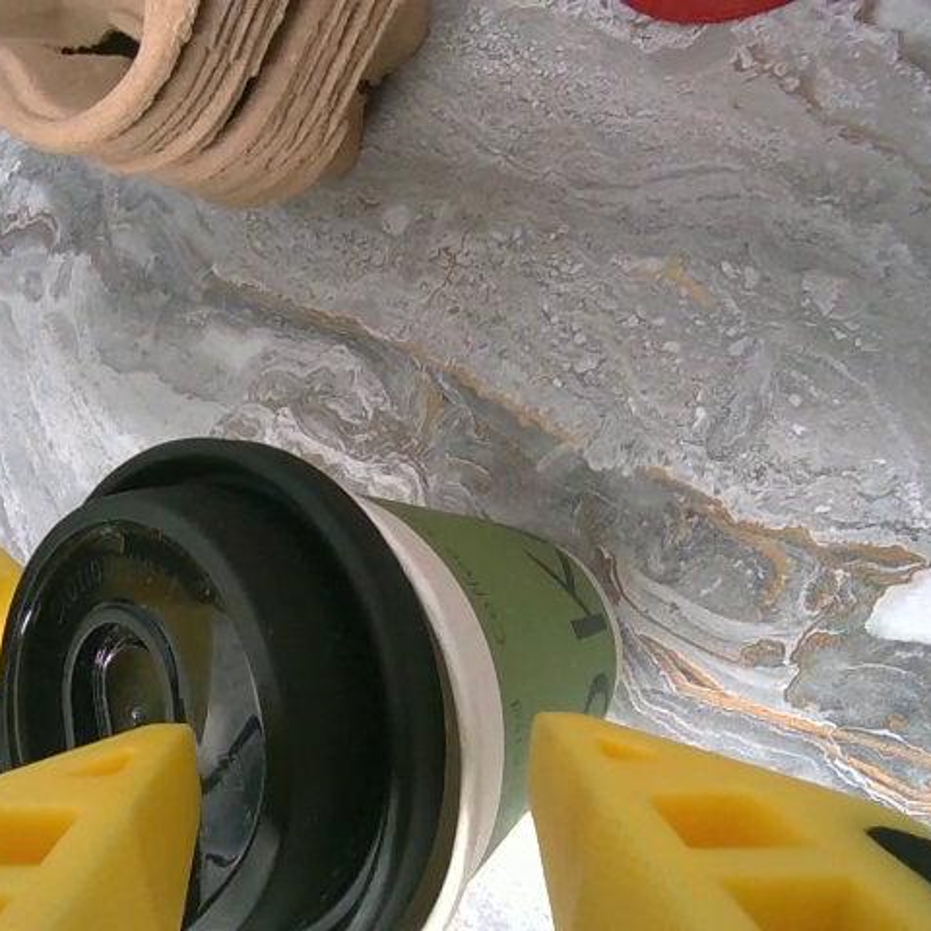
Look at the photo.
Query: Which is nearer the fingertip pads, the black lid at (220, 592) or the brown pulp cup carrier at (8, 57)?
Result: The black lid.
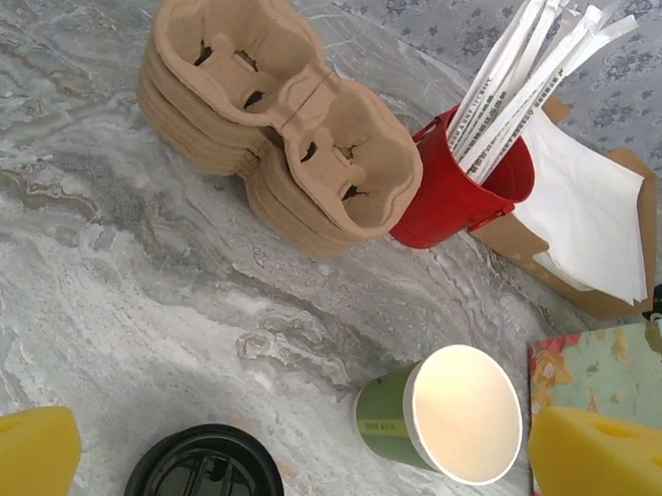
Query: Which is nearer the fingertip pads, the black lid or the small green paper cup?
Result: The black lid.
